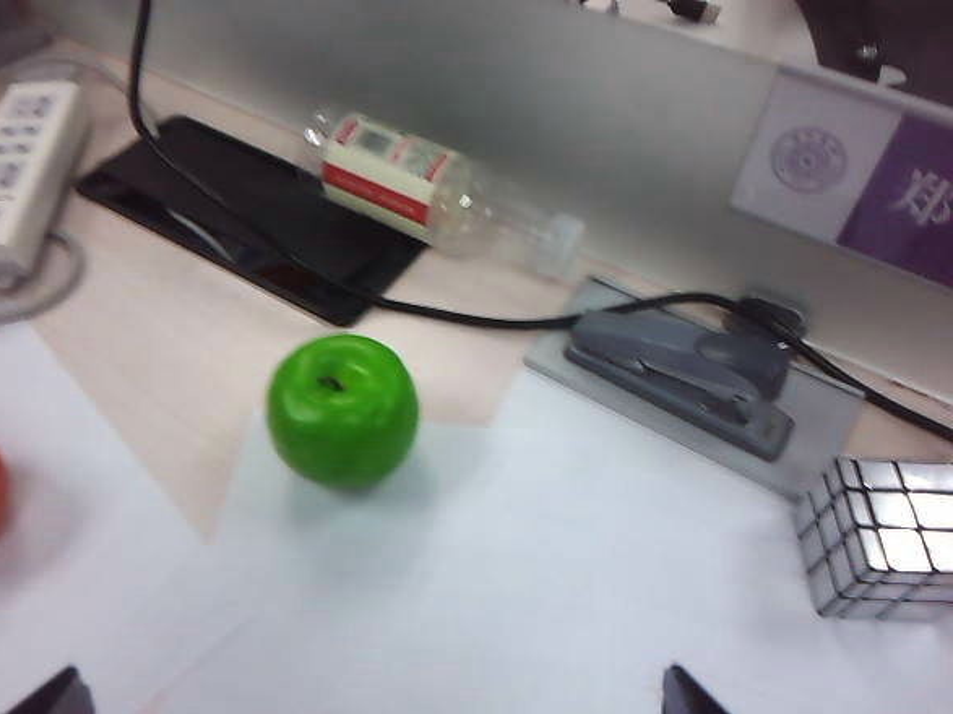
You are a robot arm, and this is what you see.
The plastic bottle at pixel <434, 185> is located 42.0 cm from the end effector's fingertips.
The forward distance from the fingertips along the gripper's pointing direction to the grey stapler at pixel <677, 370> is 30.5 cm.
Horizontally, the grey stapler at pixel <677, 370> is offset from the gripper to the right.
